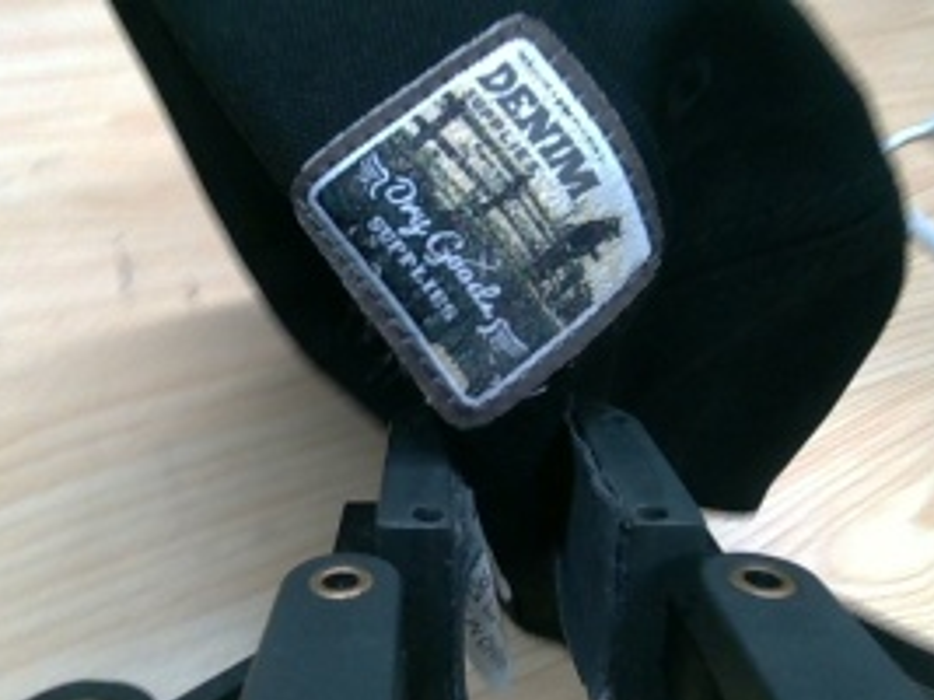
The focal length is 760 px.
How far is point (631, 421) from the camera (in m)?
0.098
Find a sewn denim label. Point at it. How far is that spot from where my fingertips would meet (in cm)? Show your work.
Where the fingertips would meet: at (495, 470), depth ≈ 11.4 cm
Sewn denim label: at (477, 218), depth ≈ 8.2 cm
Ahead = object depth − fingertip depth = 8.2 − 11.4 = -3.2 cm
Right of the fingertips ≈ -0.5 cm
Down from the fingertips ≈ -2.9 cm
Distance = √(ahead² + right² + down²) = √((-3.2)² + (-0.5)² + (-2.9)²) = 4.3 cm
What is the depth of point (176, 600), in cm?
19.5
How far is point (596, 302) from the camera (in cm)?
8.4
